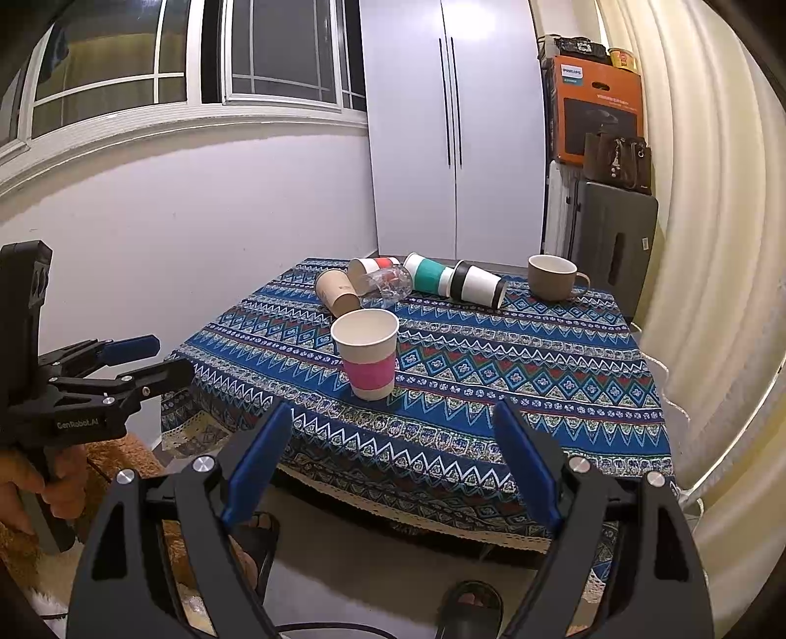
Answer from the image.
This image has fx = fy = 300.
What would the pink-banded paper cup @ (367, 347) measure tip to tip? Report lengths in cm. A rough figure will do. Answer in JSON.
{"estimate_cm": 11}
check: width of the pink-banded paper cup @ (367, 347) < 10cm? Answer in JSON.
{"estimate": true}
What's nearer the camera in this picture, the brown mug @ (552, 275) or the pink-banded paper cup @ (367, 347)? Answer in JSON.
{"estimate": "pink-banded paper cup"}
